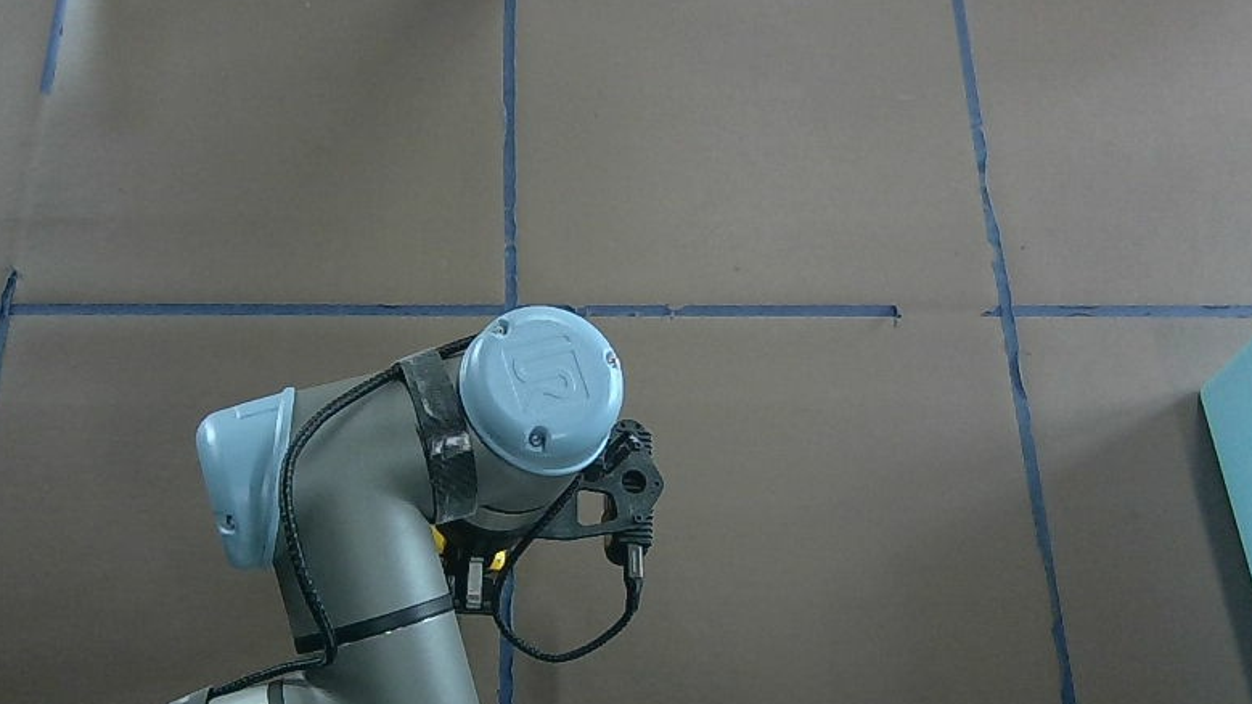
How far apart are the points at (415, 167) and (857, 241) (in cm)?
37.2
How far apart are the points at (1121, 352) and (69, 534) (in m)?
0.821
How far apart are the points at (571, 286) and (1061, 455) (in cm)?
39.9
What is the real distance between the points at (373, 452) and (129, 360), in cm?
46.5
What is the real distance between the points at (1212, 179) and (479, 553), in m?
0.721
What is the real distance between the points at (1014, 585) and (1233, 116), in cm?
48.9
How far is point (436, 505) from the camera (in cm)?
52.1
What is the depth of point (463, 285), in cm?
90.1
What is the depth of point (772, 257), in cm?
91.8
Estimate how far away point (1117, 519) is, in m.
0.837
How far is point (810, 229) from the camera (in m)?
0.929
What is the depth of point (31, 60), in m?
0.980
